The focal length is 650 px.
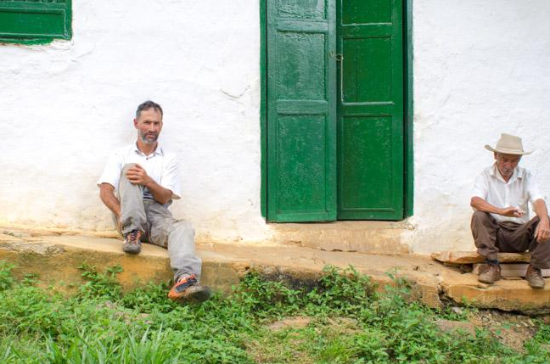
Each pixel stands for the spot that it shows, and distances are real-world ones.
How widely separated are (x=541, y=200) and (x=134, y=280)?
2891 mm

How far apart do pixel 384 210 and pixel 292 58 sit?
1.48 meters

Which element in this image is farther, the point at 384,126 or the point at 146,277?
the point at 384,126

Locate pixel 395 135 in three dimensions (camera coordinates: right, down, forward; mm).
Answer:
(1003, -389, 5488)

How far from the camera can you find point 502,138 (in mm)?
4922

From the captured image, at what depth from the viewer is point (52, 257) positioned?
4.25 meters

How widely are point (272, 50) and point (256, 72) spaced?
0.24 m

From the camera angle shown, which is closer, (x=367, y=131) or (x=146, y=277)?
(x=146, y=277)

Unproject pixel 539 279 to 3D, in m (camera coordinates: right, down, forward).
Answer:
(1.88, 0.69, 4.77)

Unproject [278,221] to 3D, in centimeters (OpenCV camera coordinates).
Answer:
(3, 32, 532)

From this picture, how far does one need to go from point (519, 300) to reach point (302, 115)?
2132 mm

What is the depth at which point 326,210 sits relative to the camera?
17.8 feet

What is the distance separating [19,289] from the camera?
388cm

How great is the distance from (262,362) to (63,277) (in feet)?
4.94

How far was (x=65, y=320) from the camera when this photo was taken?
11.6 feet

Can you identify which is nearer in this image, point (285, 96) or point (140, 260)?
point (140, 260)

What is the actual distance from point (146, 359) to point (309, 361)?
105cm

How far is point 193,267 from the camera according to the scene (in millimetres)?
4157

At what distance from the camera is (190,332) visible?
378 cm

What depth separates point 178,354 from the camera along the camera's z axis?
3096mm

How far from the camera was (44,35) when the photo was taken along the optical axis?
192 inches
